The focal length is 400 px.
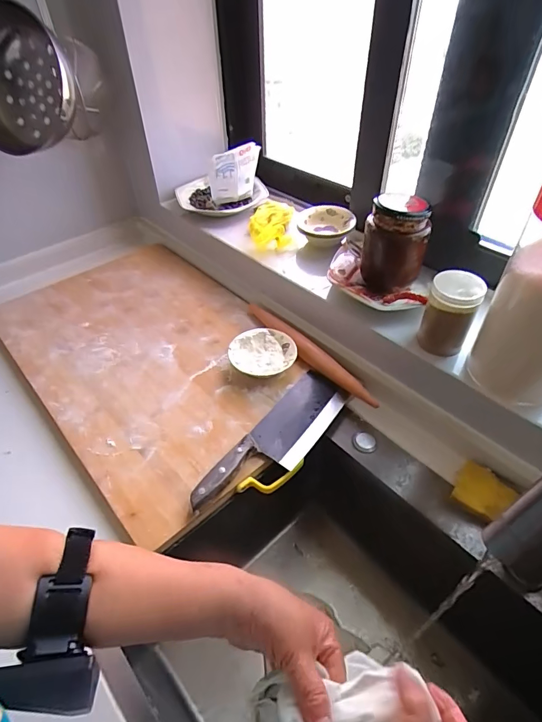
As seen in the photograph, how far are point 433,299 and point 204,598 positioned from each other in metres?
0.44

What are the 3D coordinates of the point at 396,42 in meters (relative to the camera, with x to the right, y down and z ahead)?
(0.185, -0.470, 0.595)

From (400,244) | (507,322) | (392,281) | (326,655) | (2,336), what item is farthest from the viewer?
(2,336)

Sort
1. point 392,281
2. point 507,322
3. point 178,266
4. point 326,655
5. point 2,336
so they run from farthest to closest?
point 178,266 > point 2,336 > point 392,281 > point 507,322 > point 326,655

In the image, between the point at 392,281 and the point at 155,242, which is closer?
the point at 392,281

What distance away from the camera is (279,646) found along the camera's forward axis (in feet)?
1.02

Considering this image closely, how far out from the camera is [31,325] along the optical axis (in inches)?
30.80

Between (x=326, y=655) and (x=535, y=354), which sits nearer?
(x=326, y=655)

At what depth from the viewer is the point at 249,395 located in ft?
2.13

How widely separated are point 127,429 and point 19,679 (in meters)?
0.35

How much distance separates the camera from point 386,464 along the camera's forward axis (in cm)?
58.4

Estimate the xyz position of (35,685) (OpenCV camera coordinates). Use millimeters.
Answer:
(-160, 221, 275)

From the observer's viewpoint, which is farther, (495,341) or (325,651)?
(495,341)

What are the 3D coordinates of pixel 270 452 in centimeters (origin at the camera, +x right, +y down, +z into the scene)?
(-0.1, 12.7, 55.9)

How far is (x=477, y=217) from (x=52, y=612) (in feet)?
2.37

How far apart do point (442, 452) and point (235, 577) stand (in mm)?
388

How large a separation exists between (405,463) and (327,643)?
30.5 cm

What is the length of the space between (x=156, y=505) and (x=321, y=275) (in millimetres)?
504

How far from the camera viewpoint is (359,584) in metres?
0.67

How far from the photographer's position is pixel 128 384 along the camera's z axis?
0.68m

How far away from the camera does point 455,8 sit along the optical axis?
569 millimetres

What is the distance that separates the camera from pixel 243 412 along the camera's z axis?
0.62 m

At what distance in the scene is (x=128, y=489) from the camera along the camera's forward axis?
0.54 m
